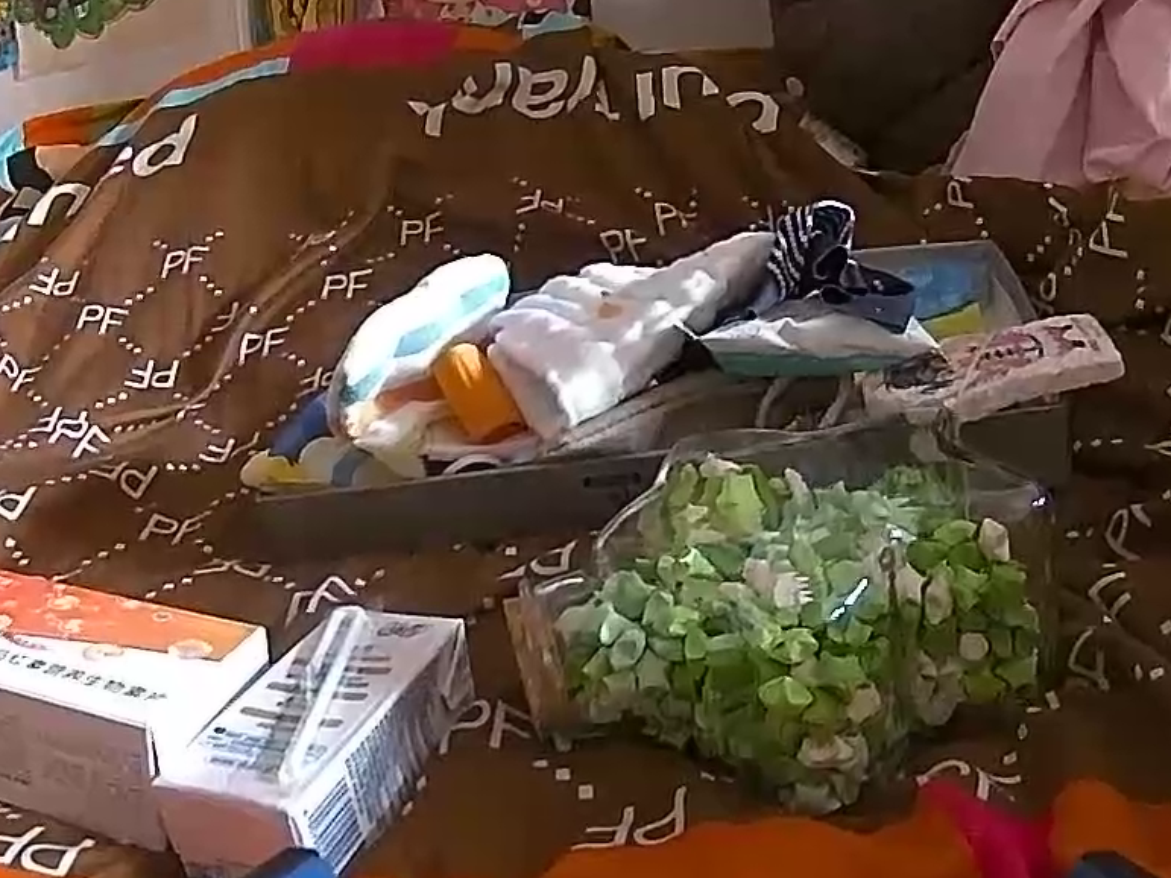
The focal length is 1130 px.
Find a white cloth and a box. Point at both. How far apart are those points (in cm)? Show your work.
White cloth: pixel (596, 337), depth ≈ 43.6 cm
Box: pixel (40, 694), depth ≈ 29.9 cm
Offset in the image plane ≈ 20.6 cm
Depth offset = 43.6 - 29.9 = 13.7 cm
Total distance = √(offset in the image plane² + depth offset²) = √(20.6² + 13.7²) = 24.7 cm
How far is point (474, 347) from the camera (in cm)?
49.3
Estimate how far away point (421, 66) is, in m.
0.86
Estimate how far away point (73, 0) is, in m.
1.09
